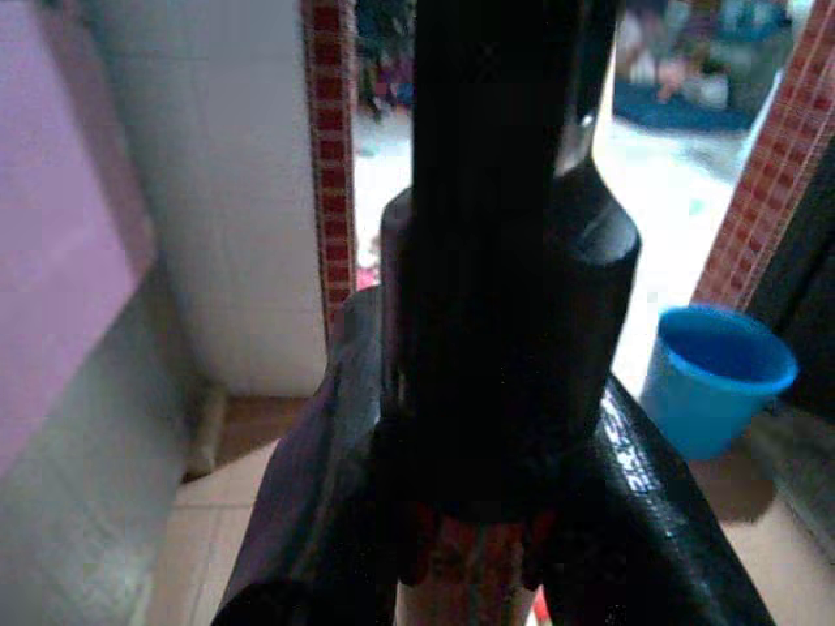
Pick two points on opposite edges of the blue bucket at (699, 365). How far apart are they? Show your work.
Real span ≈ 24.1 cm
Opposite edges: (659, 324), (751, 418)
Span in pixels = √((751 - 659)² + (418 - 324)²) = 132 px
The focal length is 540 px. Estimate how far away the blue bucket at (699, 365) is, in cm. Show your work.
Distance = focal length × real span / span in pixels = 540 × 24.1 / 132 = 98.6 cm
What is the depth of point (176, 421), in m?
0.924
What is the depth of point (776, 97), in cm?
107.2
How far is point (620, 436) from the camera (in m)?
0.063
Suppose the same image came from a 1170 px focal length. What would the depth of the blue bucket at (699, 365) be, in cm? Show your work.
Distance = focal length × real span / span in pixels = 1170 × 24.1 / 132 = 213.6 cm
